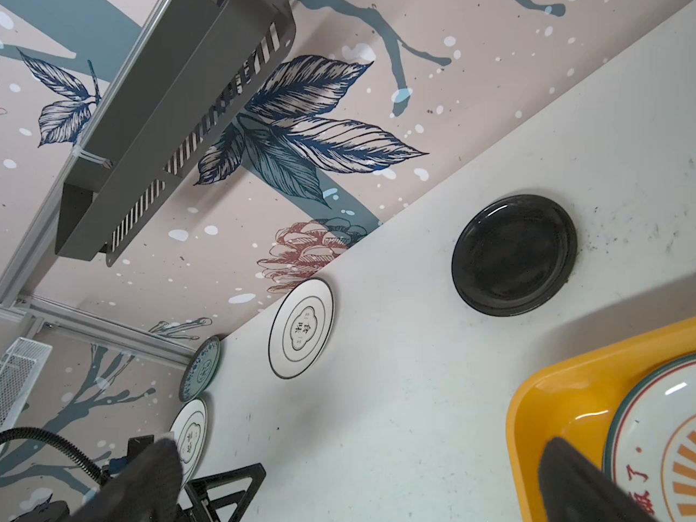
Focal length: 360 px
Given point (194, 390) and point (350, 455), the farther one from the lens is point (194, 390).
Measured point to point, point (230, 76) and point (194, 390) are 29.5 inches apart.
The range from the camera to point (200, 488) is 14.6 inches.
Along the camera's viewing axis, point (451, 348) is 17.9 inches out.
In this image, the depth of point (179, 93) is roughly 12.5 inches.
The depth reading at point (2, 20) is 16.8 inches.
